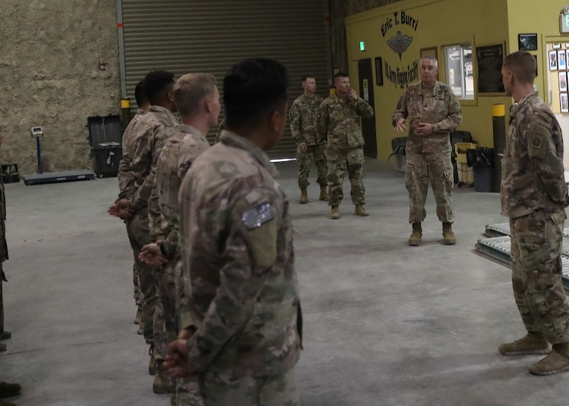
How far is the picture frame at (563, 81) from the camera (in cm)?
1047.7
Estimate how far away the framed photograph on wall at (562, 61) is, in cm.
1018.8
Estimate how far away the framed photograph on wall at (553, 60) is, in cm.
1019.5
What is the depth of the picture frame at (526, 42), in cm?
989.1
